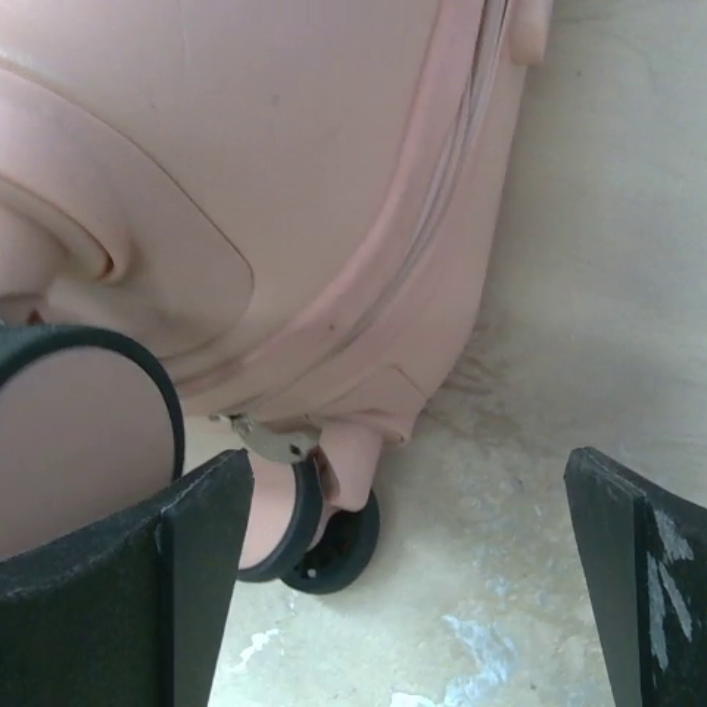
Operator: How far to the side of the end effector does the wheel seen at [39, 435] lie?
Options: left: 6 cm | right: 6 cm
Robot: left: 6 cm
Operator: From this vantage point, how far off is the wheel seen at [39, 435]?
Options: 20 cm | 11 cm | 6 cm | 36 cm
Robot: 11 cm
